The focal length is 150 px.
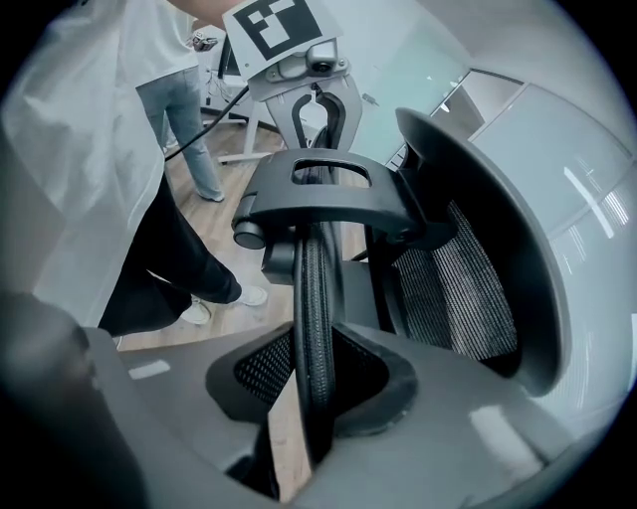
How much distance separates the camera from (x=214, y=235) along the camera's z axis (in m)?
1.004

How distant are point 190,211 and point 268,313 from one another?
1023mm

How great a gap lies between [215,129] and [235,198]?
4.894 feet

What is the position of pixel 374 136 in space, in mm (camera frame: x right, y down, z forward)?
(882, -1812, 1944)

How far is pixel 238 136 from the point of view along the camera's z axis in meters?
1.640

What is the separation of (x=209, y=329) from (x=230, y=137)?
225.7cm

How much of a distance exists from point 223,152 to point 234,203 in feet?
2.786

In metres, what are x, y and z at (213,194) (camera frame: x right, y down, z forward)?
(-0.892, -0.486, 1.078)

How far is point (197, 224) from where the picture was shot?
97.0 centimetres

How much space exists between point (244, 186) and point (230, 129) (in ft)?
4.342

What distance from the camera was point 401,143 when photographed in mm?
1941

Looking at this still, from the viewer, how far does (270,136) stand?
191.6 centimetres

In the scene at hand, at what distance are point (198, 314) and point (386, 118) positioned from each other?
304.5 cm

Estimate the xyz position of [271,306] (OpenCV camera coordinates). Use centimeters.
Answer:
(-33.0, 38.4, 98.3)

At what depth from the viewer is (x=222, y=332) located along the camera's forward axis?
0.767 meters

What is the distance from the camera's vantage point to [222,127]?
1613 millimetres

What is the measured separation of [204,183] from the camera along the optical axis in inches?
38.12

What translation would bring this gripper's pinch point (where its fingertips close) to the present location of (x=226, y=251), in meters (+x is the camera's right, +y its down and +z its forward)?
(-0.668, -0.057, 0.893)

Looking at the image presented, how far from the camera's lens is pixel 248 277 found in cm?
99.4
